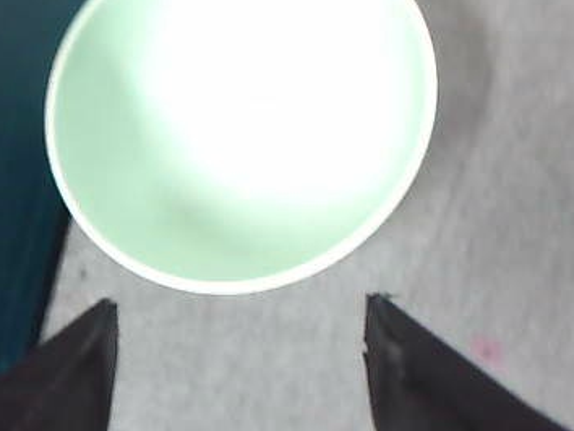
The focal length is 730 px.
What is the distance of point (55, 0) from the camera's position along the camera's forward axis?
322 mm

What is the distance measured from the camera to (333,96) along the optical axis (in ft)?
0.97

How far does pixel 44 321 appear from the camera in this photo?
299 millimetres

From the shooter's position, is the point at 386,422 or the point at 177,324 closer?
the point at 386,422

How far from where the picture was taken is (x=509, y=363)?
26.5 cm

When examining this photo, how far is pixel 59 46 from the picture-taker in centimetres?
31.7

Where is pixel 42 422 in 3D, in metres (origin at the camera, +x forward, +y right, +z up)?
(0.087, -0.029, -0.024)

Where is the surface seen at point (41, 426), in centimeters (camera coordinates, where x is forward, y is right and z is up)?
(8.7, -2.9, -2.5)

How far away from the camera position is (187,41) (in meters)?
0.30

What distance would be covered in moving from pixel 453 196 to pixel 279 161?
6.8 centimetres

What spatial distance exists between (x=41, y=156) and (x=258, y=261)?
0.11m

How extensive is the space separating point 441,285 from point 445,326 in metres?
0.01

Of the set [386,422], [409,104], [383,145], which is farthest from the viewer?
[383,145]

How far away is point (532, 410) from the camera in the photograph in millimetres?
91

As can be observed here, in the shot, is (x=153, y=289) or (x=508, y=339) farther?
(x=153, y=289)

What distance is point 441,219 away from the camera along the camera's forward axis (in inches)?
10.94

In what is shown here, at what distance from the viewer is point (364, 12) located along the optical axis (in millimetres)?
270

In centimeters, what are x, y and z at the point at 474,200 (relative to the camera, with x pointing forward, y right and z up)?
(27.7, 6.9, 0.6)

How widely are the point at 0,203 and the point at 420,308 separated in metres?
0.18

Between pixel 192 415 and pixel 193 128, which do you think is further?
pixel 193 128

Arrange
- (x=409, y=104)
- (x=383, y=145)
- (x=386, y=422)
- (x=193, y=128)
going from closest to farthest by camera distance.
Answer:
(x=386, y=422)
(x=409, y=104)
(x=383, y=145)
(x=193, y=128)

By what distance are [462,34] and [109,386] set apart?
221mm

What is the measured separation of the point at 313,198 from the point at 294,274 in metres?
0.06
